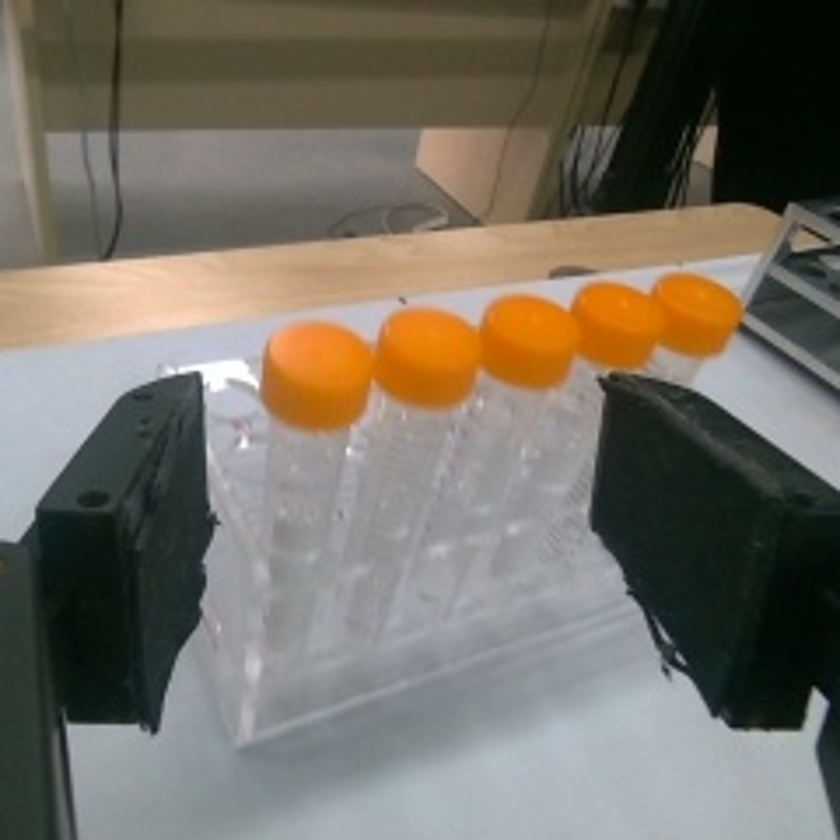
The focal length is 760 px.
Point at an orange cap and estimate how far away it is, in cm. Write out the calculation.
Pixel: (316, 358)
Edge pixels: (264, 376), (369, 376)
Size in pixels = 369 - 264 = 105 px
Actual size: about 2.1 cm
Depth = focal length * actual size / size in pixels = 760 * 2.1 / 105 = 15.2 cm
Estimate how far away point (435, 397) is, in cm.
15.2
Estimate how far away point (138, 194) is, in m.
1.956
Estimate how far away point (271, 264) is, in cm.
44.6
